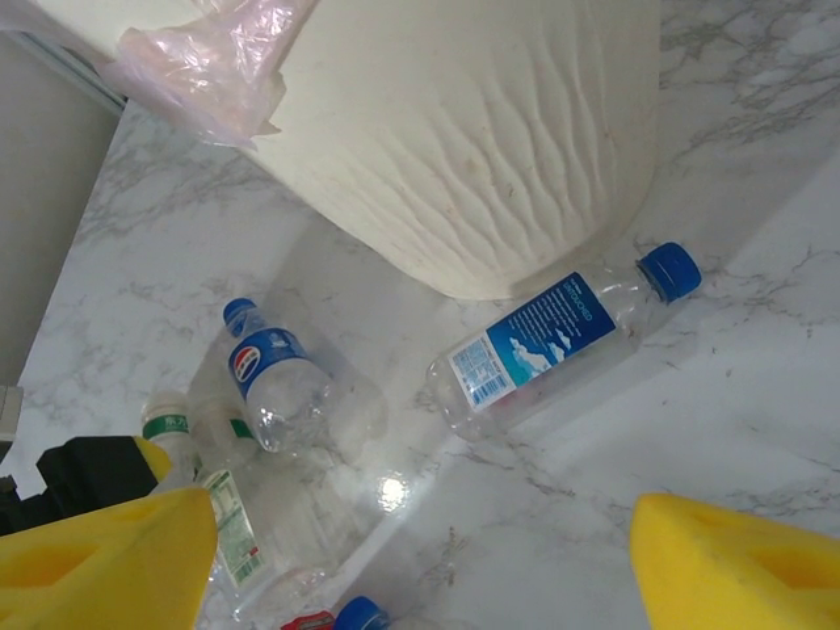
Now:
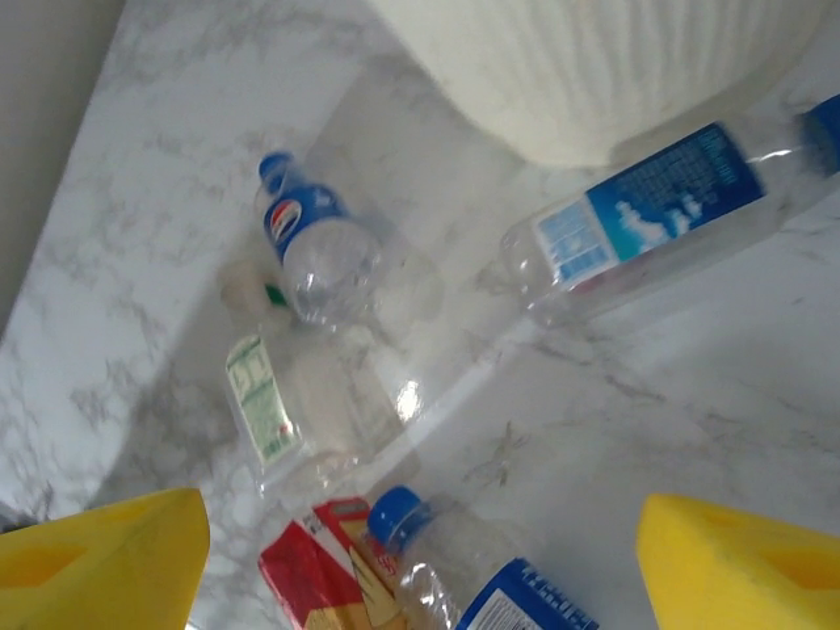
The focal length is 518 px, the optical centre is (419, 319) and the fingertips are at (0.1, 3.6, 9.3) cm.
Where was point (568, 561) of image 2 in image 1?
out of view
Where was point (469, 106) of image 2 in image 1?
[393, 261]
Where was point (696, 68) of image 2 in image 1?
[554, 233]
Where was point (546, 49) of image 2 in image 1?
[436, 234]
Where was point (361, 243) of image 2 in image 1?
[313, 380]
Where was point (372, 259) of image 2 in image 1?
[323, 392]
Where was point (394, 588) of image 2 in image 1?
out of view
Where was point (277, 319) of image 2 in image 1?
[243, 452]
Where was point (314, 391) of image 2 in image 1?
[280, 514]
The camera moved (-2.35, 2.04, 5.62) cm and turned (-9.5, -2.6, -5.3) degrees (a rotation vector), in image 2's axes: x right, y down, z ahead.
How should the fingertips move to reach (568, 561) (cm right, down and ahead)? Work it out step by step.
In image 1: out of view, so can't triangulate
Estimated depth ≈ 25.3 cm
Right of the camera ≈ 7.4 cm
Down from the camera ≈ 12.0 cm
From the fingertips = (right, down, depth) - fingertips = (7.4, 12.0, 25.3) - (0.1, 3.6, 9.3) = (7.3, 8.4, 16.0) cm
Between the fingers? no
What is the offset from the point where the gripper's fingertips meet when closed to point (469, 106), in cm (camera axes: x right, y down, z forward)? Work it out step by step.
In image 1: (393, 261)
Lens distortion: small
Corrected for the turn = (393, 261) rotated by (9.5, 2.6, 5.3) degrees = (426, 171)
Parallax in y = 171 - 106 = 65 px
Pixels from centre = 171 - 319 = -148 px
Depth = (focal length * move down - pixels from centre * move ahead) / parallax = (518 * 2.04 - (-148) * 5.62) / 65 = (1056.72 - (-831.76)) / 65 = 1888.48 / 65 = 29.1 cm
Right of the camera = (x - centre x) * depth / focal length = (469 - 419) * 29.1 / 518 = 2.8 cm
Down from the camera = (y - centre y) * depth / focal length = (106 - 319) * 29.1 / 518 = -12.0 cm
From the fingertips = (right, down, depth) - fingertips = (2.8, -12.0, 29.1) - (0.1, 3.6, 9.3) = (2.7, -15.6, 19.8) cm
Between the fingers? no
